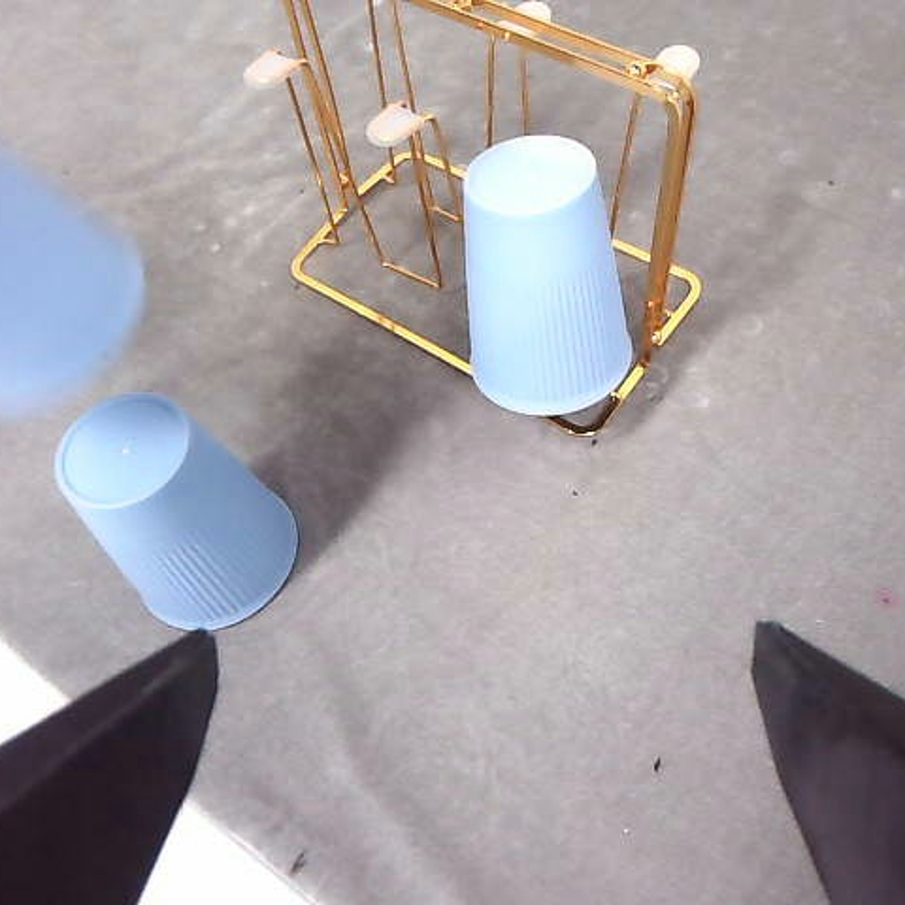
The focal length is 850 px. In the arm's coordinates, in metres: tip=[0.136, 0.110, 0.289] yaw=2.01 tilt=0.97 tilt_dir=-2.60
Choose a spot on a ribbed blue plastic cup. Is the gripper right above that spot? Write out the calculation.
Ribbed blue plastic cup: at (195, 532)
Spot straight below the gripper: (580, 893)
Error right in the image ≈ -0.153 m
Error up in the image ≈ 0.129 m
Image right, in the arm's axes = (cos(yaw), sin(yaw)) = (cos(2.01), sin(2.01)) = (-0.425, 0.905)
Image up, in the arm's axes = (-sin(yaw), cos(yaw)) = (-0.905, -0.425)
Move = error right * image right + error up * image up = -0.153 * (-0.425, 0.905) + 0.129 * (-0.905, -0.425) = (-0.052, -0.193) m
New position = tip + move = (0.136, 0.110) + (-0.052, -0.193) = (0.084, -0.083) m
Length of the move = sqrt((-0.052)^2 + (-0.193)^2) = 0.200 m
Lined up (within 0.02 m)? 0.200 >= 0.02, so no
